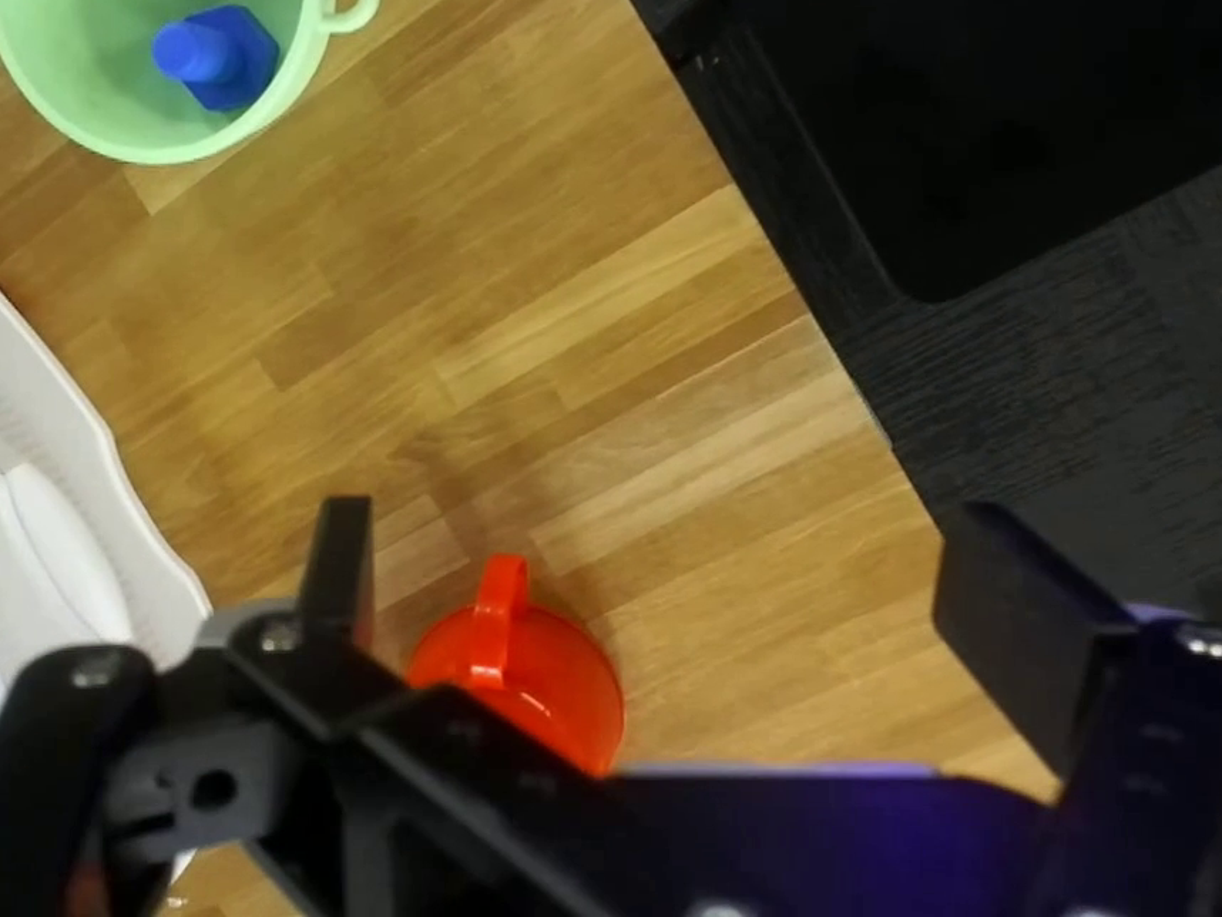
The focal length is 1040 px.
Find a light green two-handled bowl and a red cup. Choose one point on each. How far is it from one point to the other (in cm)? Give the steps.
Light green two-handled bowl: at (97, 19), depth ≈ 49.7 cm
Red cup: at (539, 669), depth ≈ 46.6 cm
Difference across the image ≈ 36.7 cm
Depth difference = 49.7 − 46.6 = 3.1 cm
Straight-line distance = √(difference across the image² + depth difference²) = √(36.7² + 3.1²) = 36.8 cm
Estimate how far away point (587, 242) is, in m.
0.487
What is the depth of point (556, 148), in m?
0.480
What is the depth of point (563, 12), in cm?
46.5
